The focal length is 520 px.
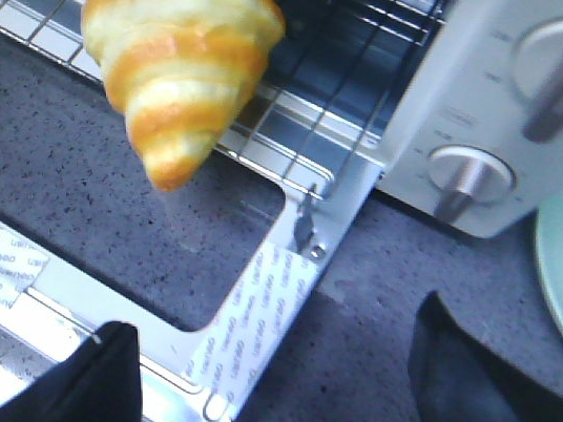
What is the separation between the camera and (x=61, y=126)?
0.304 metres

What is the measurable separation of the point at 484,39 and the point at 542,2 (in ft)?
0.069

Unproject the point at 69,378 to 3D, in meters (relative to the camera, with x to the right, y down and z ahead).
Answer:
(-0.035, 0.028, 0.086)

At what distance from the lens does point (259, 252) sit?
0.251 metres

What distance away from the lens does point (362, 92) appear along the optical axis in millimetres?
286

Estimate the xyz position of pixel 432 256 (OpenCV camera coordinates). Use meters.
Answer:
(0.085, 0.026, 0.296)

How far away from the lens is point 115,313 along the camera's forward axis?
0.775 feet

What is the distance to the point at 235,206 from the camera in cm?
29.6

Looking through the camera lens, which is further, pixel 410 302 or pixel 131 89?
pixel 410 302

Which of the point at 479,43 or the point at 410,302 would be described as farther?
the point at 410,302

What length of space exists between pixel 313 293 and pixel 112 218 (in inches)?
4.68

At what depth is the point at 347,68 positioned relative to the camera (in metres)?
0.293

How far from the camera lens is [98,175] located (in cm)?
29.5

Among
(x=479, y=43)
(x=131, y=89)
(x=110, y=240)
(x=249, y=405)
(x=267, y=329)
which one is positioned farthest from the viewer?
(x=110, y=240)

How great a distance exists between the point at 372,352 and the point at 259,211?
0.098m

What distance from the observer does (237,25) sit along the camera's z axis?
203 millimetres

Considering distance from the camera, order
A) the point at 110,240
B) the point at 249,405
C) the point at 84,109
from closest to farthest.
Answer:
1. the point at 249,405
2. the point at 110,240
3. the point at 84,109

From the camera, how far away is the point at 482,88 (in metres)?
0.180

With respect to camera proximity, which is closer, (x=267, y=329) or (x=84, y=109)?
(x=267, y=329)

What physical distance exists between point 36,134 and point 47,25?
62 millimetres

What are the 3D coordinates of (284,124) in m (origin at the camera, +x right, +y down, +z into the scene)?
(0.001, -0.046, 0.273)

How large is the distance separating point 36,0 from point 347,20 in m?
0.176

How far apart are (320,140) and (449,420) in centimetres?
19.1
